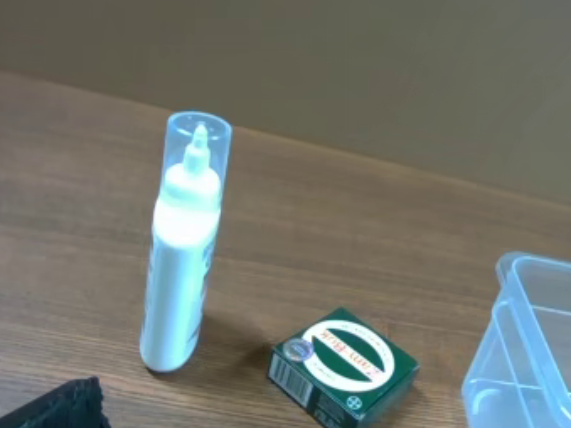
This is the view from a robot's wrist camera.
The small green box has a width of 2.6 inches.
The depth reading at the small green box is 11.9 inches.
